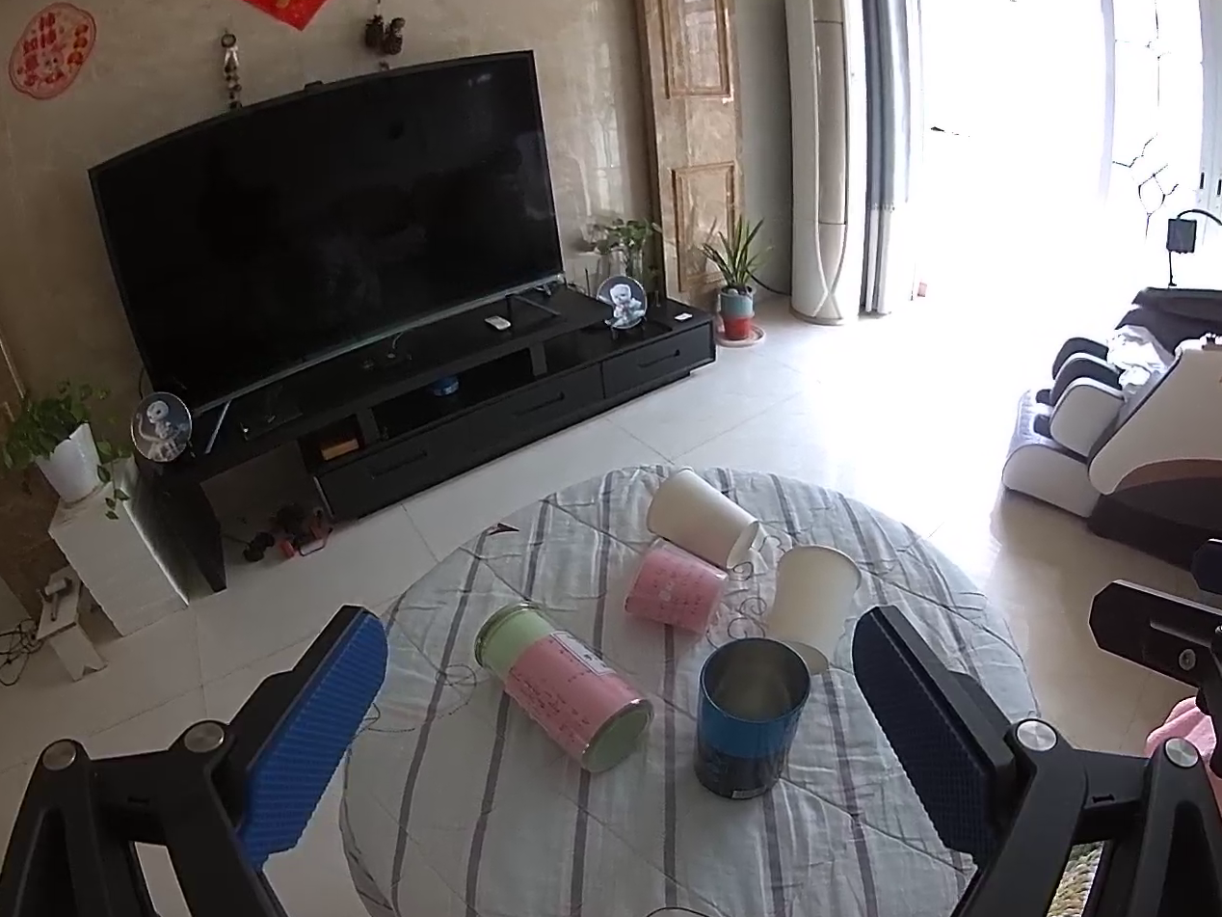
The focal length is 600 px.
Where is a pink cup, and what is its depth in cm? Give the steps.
Location: (674, 584)
Edge pixels: (636, 574), (715, 609)
Apparent size = sqrt((715 - 636)^2 + (609 - 574)^2) = 86 px
True size: about 7.1 cm
Depth = focal length * true size / apparent size = 600 * 7.1 / 86 = 49.5 cm
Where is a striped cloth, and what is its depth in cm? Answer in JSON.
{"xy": [628, 849], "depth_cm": 33.1}
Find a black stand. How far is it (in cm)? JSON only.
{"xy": [454, 395], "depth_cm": 189.3}
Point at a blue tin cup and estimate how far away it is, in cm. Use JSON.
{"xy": [751, 717], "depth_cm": 33.3}
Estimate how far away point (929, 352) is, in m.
2.44
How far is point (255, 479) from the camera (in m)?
1.85
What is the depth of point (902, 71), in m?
2.19
